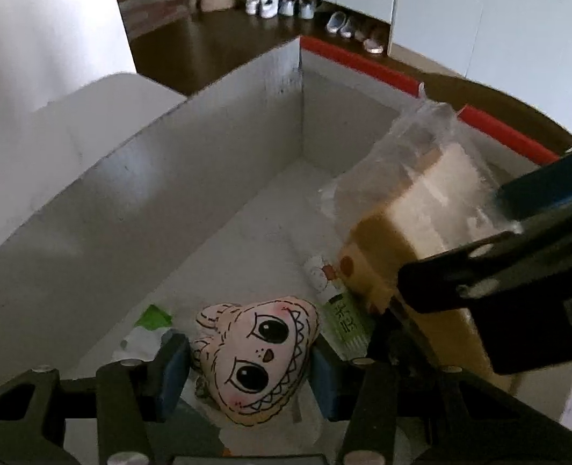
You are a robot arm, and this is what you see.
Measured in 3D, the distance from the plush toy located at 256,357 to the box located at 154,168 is four inches.
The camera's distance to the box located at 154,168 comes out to eight inches.
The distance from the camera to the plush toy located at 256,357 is five inches.
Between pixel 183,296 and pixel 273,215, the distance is three inches.
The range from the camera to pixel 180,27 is eighty-one inches.
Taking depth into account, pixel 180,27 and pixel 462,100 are eighty-four inches apart.
